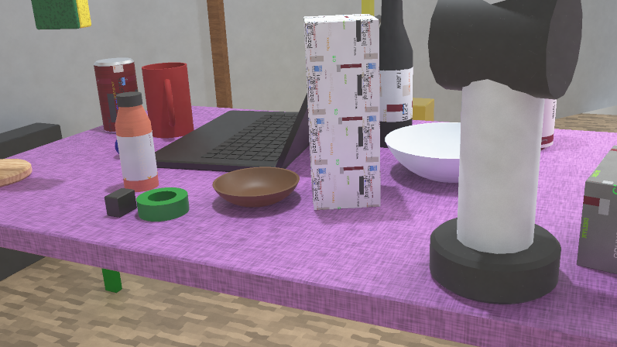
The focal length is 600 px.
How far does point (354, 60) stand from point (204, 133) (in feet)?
1.35

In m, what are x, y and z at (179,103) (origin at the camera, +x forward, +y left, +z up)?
(0.991, 0.211, 0.115)

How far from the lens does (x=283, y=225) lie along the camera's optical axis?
0.64 metres

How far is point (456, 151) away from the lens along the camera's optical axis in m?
0.82

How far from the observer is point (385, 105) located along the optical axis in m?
0.87

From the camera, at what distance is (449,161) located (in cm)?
68.5

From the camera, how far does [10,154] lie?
8.247 feet

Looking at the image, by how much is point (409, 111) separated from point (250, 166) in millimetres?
251

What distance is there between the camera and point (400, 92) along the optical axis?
861 millimetres

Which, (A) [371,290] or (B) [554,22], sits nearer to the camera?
(B) [554,22]

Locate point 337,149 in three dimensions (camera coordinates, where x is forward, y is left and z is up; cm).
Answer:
(65.1, -3.2, 2.6)

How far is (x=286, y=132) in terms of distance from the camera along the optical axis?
3.123 feet

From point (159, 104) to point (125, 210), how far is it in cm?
33.5

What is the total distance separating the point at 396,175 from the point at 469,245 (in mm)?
288

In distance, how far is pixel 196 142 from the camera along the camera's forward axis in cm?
92.3

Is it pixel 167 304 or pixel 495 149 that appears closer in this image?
pixel 495 149

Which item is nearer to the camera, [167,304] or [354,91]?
[354,91]
